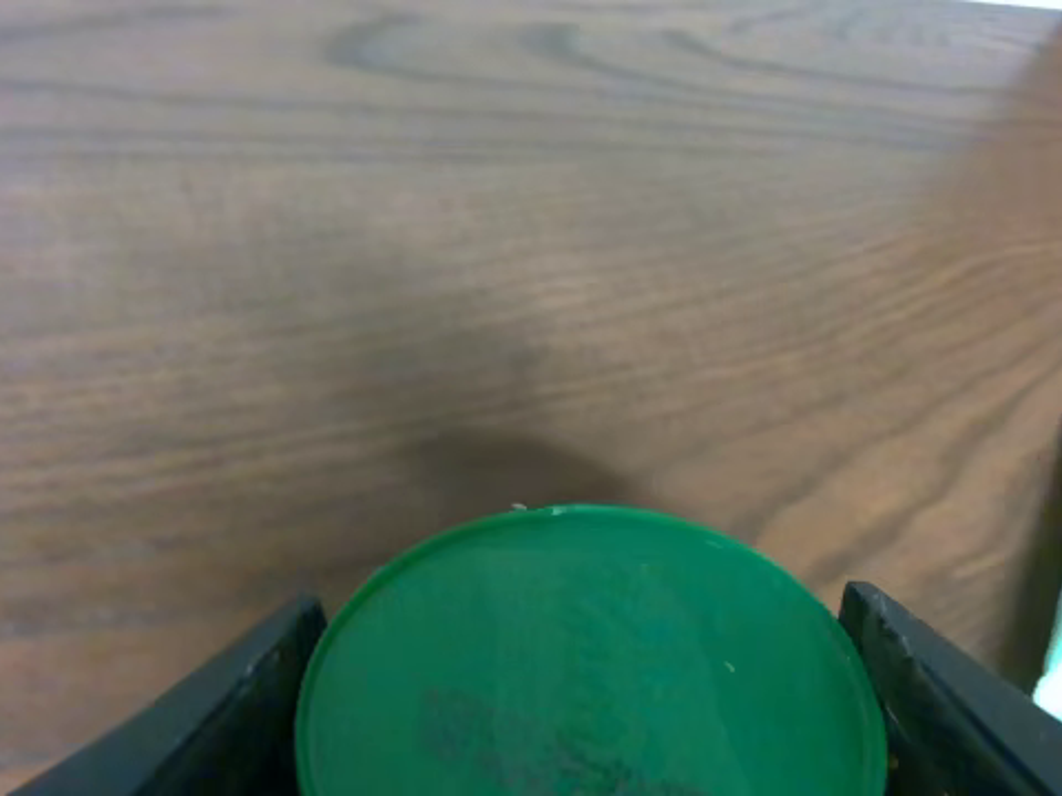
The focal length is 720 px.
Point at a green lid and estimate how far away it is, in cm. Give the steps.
Location: (582, 651)
Opposite edges: (317, 651), (855, 651)
Apparent size = 855 - 317 = 538 px
True size: about 5.8 cm
Depth = focal length * true size / apparent size = 720 * 5.8 / 538 = 7.8 cm
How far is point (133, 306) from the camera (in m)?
0.195
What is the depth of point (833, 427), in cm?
23.5
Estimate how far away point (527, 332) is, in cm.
22.5
